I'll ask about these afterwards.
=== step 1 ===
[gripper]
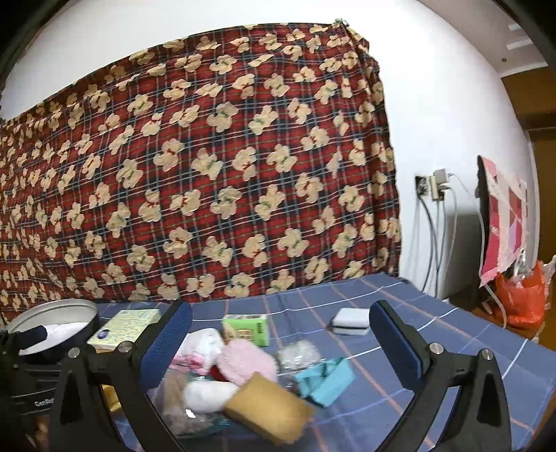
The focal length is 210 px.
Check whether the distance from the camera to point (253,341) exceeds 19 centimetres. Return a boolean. True
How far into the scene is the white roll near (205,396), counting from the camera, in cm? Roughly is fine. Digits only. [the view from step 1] 14
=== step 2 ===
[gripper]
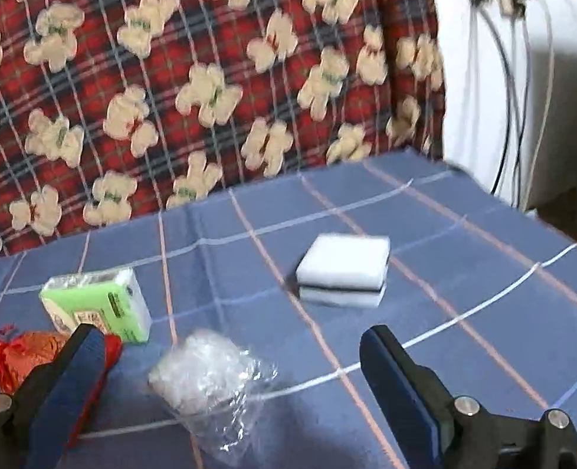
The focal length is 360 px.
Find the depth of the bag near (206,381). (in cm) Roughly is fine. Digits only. 18
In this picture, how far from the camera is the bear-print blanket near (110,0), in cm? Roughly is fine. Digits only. 29
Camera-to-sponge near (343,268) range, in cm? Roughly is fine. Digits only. 24
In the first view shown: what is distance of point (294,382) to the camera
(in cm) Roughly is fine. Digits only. 22
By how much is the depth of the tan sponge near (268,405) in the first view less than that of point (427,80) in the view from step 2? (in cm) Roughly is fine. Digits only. 32
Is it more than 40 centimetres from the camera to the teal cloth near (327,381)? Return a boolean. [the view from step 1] False
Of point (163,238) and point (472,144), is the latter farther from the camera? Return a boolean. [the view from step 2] True
